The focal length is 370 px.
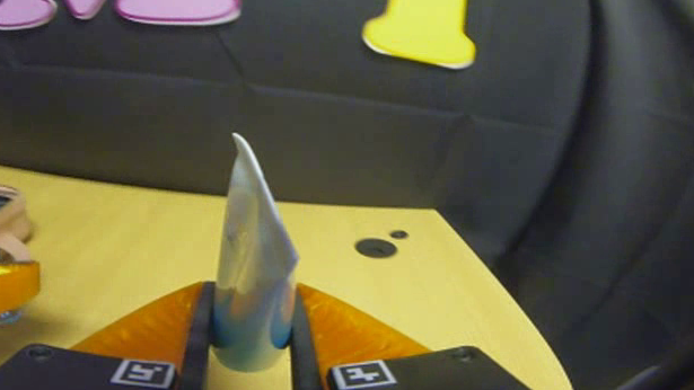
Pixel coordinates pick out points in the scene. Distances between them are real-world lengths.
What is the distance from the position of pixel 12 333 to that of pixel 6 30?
44.5 centimetres

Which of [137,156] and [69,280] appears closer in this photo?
[69,280]

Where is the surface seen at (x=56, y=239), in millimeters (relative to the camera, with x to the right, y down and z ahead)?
(-327, 73, 314)

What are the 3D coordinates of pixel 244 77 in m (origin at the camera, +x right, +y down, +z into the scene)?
(-0.120, -0.162, 0.399)

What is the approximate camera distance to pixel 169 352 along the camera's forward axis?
0.082m

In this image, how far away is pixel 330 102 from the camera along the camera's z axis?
1.456ft

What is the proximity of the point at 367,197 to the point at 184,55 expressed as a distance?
1.134 ft

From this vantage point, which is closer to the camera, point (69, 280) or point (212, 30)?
point (69, 280)

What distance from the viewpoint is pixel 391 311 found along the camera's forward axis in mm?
344

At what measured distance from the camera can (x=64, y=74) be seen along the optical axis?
33.4 centimetres

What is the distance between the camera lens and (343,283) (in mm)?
375

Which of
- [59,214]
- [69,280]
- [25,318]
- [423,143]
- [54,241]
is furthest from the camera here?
[423,143]

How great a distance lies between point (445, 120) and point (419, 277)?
248 millimetres

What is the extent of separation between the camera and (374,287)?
37.8cm

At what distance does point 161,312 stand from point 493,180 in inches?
22.57

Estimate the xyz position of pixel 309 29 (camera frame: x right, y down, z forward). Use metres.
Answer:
(-0.035, -0.222, 0.385)

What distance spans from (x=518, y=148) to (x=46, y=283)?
0.677 meters

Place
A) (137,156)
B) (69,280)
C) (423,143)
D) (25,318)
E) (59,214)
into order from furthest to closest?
(423,143)
(137,156)
(59,214)
(69,280)
(25,318)

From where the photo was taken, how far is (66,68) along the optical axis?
329 mm

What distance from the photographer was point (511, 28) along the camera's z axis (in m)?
0.449

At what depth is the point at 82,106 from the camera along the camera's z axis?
368 millimetres

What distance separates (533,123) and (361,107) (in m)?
0.312

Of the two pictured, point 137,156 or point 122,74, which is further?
point 137,156
